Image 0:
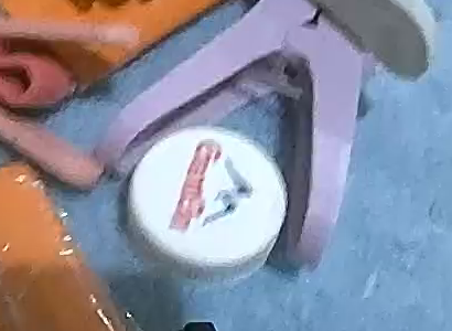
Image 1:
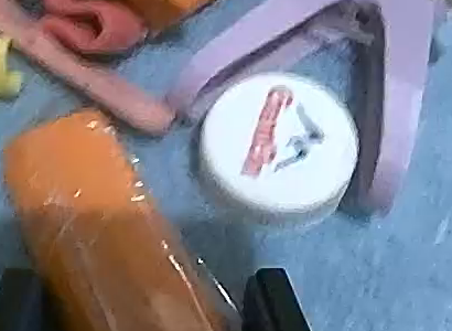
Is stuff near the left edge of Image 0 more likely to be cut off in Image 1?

No.

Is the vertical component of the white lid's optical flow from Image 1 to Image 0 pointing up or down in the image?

Down.

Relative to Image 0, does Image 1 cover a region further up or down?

Down.

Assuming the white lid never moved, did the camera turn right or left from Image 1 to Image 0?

Right.

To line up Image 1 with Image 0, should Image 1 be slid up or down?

Down.

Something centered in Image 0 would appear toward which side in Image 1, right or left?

Right.

